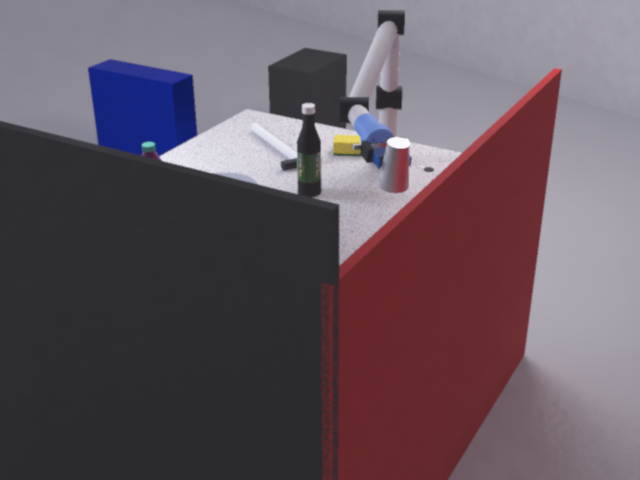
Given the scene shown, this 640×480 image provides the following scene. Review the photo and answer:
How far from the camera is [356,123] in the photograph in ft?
6.521

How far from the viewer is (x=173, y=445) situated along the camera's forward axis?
1672 millimetres

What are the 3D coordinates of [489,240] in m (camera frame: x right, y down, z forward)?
(0.386, 0.001, 1.988)

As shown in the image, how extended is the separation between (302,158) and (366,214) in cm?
21.1

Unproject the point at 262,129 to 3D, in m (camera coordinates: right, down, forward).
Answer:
(-0.166, -0.319, 2.524)

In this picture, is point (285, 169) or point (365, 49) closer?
point (285, 169)

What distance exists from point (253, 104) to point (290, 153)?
225.5 cm

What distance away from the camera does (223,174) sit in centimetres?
227.1

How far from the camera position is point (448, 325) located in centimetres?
186.4

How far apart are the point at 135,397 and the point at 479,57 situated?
149.52 inches

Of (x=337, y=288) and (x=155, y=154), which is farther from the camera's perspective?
(x=155, y=154)

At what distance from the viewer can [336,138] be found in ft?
7.945

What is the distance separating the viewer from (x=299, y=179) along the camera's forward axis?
217.7 centimetres

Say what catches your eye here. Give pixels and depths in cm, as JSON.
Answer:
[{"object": "sponge", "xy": [345, 145], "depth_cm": 240.0}, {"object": "cup", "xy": [395, 166], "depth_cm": 182.7}]

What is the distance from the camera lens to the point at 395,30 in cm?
219.4

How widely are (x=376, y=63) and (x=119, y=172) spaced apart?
0.893 meters

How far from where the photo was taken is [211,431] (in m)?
1.594
